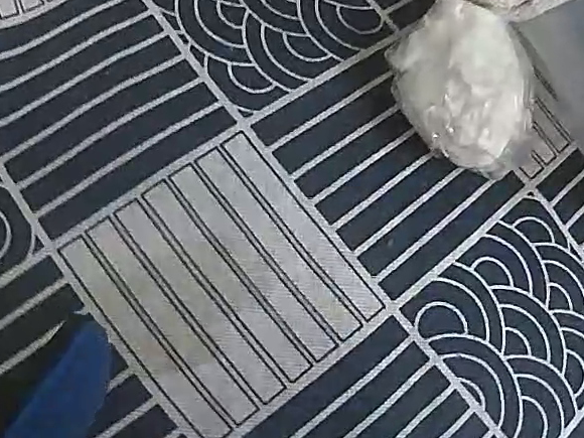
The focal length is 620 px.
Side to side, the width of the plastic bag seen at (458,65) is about 0.053 metres.
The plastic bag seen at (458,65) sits 0.190 metres from the camera.
